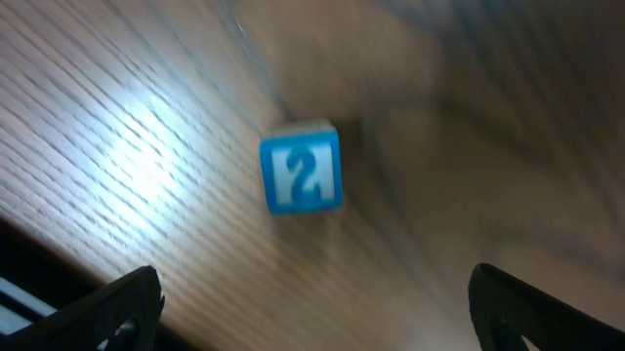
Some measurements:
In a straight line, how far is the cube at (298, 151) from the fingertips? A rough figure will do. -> 2 inches
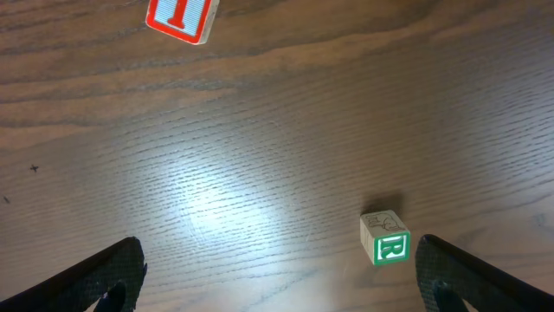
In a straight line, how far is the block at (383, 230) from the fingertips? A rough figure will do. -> 6 inches
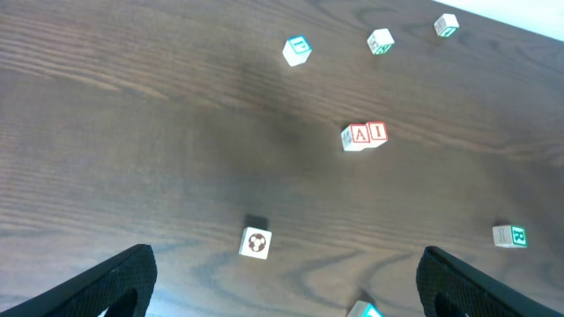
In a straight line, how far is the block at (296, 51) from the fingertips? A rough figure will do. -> 15 inches
